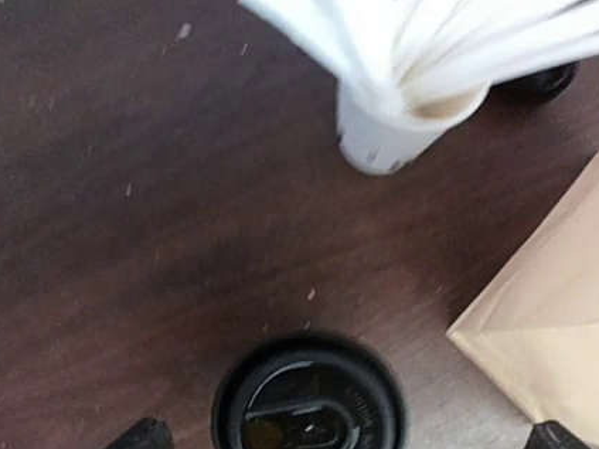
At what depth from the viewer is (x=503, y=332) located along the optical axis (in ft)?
0.78

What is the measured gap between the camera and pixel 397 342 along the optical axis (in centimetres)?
31.8

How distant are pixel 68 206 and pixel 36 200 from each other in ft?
0.10

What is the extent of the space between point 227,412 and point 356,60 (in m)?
0.16

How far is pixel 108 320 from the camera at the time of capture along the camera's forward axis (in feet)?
1.04

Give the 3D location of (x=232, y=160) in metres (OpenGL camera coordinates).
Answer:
(-0.049, 0.046, -0.345)

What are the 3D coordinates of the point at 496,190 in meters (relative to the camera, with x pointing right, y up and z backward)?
(0.152, 0.026, -0.346)

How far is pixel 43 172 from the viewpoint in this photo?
339mm

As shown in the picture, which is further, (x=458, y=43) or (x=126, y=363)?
(x=126, y=363)

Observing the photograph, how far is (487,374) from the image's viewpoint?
1.027ft

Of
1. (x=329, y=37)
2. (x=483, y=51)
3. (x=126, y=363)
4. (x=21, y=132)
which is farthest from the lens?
(x=21, y=132)

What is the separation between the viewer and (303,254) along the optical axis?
331mm

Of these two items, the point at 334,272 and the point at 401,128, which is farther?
the point at 334,272

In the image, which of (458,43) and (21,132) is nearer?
(458,43)

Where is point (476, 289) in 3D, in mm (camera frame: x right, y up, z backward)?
(128, -48, -328)

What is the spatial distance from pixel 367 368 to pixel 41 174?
0.29 m

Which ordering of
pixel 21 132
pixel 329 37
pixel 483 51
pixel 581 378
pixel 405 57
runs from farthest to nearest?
pixel 21 132 → pixel 405 57 → pixel 483 51 → pixel 581 378 → pixel 329 37

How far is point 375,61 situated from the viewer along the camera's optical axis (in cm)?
20.6

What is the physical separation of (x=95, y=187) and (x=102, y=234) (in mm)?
37

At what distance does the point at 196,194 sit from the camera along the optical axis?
1.111 ft

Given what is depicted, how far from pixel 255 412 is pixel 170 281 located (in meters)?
0.15

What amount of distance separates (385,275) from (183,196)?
15.5cm

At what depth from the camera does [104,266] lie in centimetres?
32.4
